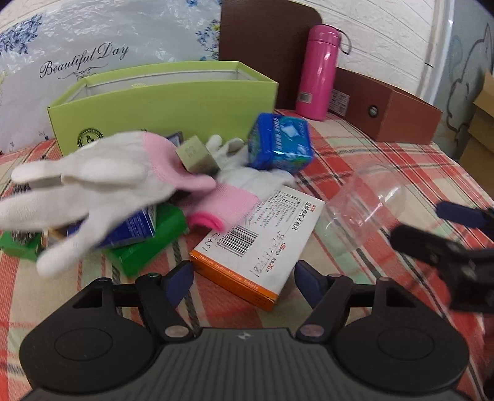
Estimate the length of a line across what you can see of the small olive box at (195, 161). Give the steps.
Actual size ≈ 2.4 cm
Edges: (185, 168), (209, 152)
Size in pixels = √((209 − 185)² + (168 − 152)²) = 29 px
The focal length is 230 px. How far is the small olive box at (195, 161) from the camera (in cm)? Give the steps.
Distance from the camera = focal length × actual size ÷ size in pixels = 230 × 2.4 ÷ 29 = 19.0 cm
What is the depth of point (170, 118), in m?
0.242
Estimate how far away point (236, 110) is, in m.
0.262
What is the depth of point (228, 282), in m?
0.146
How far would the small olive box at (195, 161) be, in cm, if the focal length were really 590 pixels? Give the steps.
Distance from the camera = focal length × actual size ÷ size in pixels = 590 × 2.4 ÷ 29 = 48.8 cm
